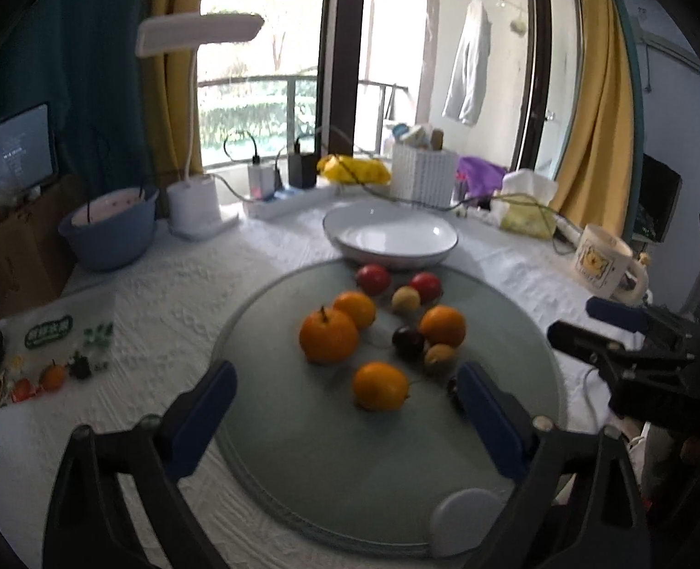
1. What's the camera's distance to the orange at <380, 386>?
16.7 centimeters from the camera.
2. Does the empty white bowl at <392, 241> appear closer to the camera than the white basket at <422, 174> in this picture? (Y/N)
Y
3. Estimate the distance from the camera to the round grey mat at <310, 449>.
15.4 centimeters from the camera.
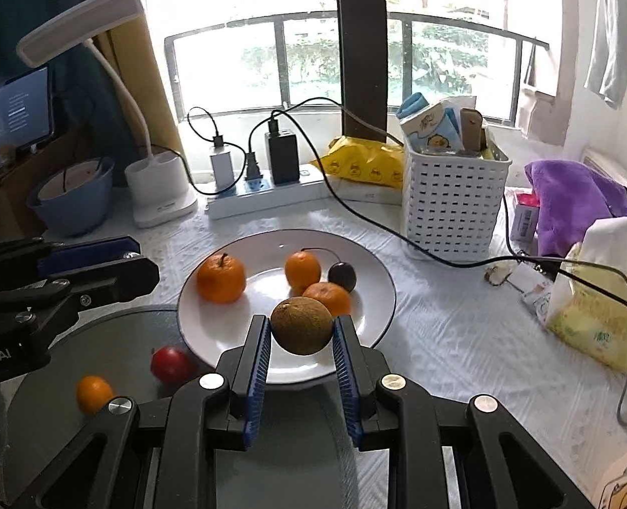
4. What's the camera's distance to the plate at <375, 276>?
26.5 centimeters from the camera.
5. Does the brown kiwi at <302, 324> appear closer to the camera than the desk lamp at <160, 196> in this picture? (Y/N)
Y
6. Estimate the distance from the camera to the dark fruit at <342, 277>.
26.2 centimeters from the camera.
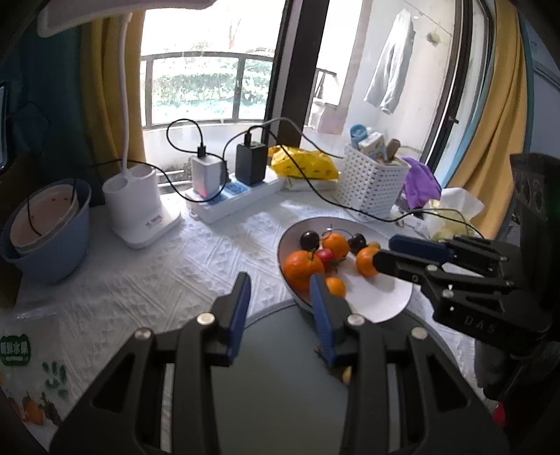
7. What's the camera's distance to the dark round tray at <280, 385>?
15.1 centimeters from the camera.
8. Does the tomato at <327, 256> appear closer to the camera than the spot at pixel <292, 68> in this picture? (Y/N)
Y
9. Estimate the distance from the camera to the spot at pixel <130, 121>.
22.2 centimeters from the camera.
